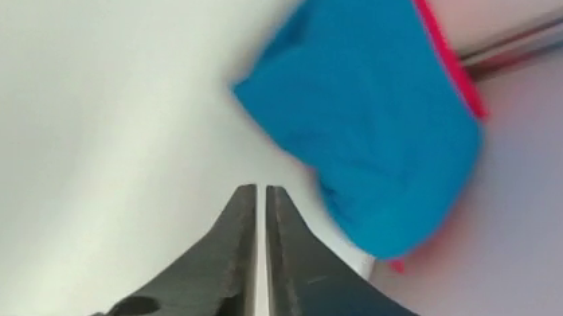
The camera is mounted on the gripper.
Wider than 300 mm? I mean the folded blue shirt located at <368, 135>. (Y/N)
N

What's the distance from my viewpoint to the folded blue shirt located at <368, 135>?
That's 461 mm.

Can you tell how far the red shirt located at <456, 78> is from the camera?
The depth is 499 mm.

